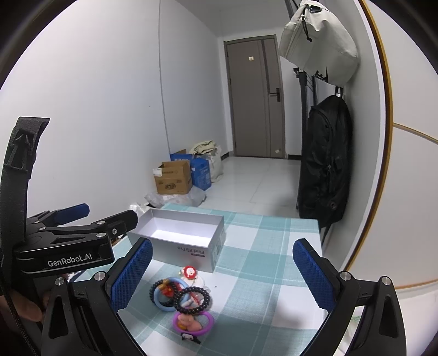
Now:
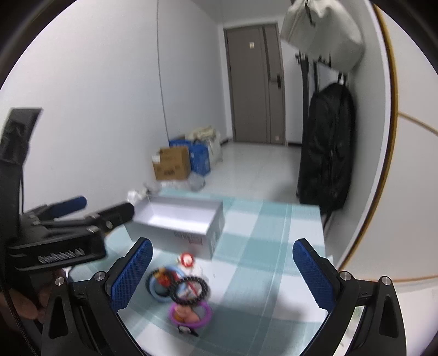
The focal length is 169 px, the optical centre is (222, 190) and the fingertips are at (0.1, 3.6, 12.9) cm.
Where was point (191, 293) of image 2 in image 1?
[193, 303]
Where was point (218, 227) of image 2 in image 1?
[219, 240]
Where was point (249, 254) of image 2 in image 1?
[249, 266]
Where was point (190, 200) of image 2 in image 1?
[192, 214]
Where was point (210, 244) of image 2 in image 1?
[212, 257]
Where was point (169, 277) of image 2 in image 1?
[172, 288]
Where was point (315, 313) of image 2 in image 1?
[312, 321]
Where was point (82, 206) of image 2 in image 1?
[85, 214]
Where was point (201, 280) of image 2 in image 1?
[203, 290]
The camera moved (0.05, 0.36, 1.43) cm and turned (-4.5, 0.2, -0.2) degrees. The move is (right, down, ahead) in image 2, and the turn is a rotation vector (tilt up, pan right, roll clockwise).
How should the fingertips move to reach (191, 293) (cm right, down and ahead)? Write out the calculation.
Same point in image 1: (193, 303)
Lens distortion: too large to triangulate
Estimated depth ~ 20.5 cm
Right of the camera ~ -4.5 cm
Down from the camera ~ 14.8 cm
From the fingertips = (right, down, depth) - fingertips = (-4.5, 14.8, 20.5) - (0.1, 3.6, 12.9) = (-4.6, 11.2, 7.6) cm
Between the fingers? no
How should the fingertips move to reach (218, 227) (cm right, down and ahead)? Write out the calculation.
Same point in image 1: (219, 240)
Lens distortion: small
Corrected for the turn = (219, 240) rotated by (4.5, -0.2, 0.2) degrees = (218, 226)
Disparity in y = 226 - 227 = -1 px, too small to triangulate
Estimated depth ~ 30.0 cm
Right of the camera ~ -0.9 cm
Down from the camera ~ 6.7 cm
From the fingertips = (right, down, depth) - fingertips = (-0.9, 6.7, 30.0) - (0.1, 3.6, 12.9) = (-1.0, 3.1, 17.1) cm
Between the fingers? no
